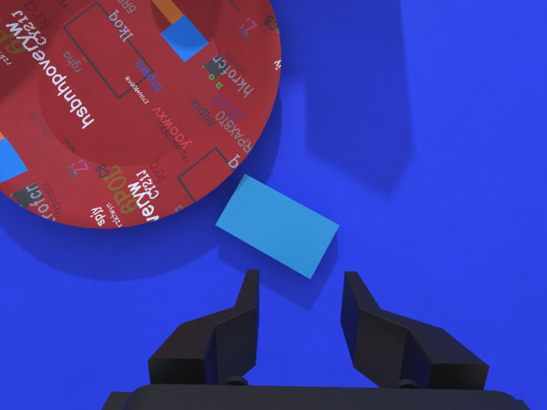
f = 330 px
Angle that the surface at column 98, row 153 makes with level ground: 0 deg
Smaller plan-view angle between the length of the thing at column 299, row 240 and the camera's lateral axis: 29 deg
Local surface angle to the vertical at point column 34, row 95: 69 deg
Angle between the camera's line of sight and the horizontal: 82 deg
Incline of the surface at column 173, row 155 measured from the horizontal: 22 deg
